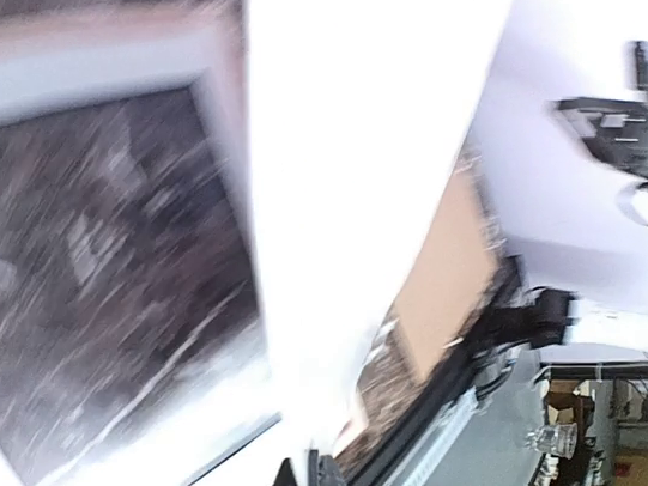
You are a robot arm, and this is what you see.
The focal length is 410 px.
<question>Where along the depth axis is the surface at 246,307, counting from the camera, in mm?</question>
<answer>Maybe 330 millimeters.</answer>
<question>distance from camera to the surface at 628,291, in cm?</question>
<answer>I'd estimate 68.3 centimeters.</answer>
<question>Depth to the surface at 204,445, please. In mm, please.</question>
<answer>Its depth is about 285 millimeters.</answer>
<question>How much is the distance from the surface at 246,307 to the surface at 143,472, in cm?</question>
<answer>Straight line: 15.7 centimeters.</answer>
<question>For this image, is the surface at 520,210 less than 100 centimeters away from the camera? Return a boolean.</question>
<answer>True</answer>
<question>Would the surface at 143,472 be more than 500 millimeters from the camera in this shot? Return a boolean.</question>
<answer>False</answer>
